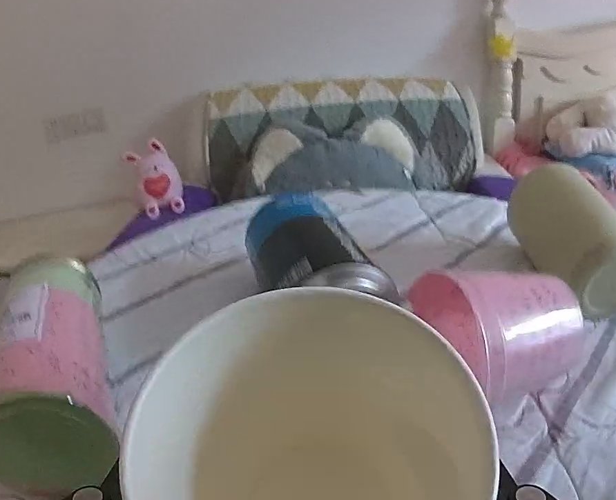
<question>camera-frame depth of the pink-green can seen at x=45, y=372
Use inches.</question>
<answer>The pink-green can seen at x=45, y=372 sits about 5.3 inches away.</answer>
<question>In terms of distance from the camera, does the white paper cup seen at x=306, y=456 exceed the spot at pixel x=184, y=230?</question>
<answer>no</answer>
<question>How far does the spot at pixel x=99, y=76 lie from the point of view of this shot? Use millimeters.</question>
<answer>Roughly 1141 millimeters from the viewpoint.</answer>
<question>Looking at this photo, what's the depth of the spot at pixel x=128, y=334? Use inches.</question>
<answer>That's 9.8 inches.</answer>
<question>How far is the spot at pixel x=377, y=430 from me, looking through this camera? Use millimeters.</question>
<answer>About 82 millimeters from the camera.</answer>
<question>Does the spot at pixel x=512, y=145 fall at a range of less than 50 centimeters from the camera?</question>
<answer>no</answer>
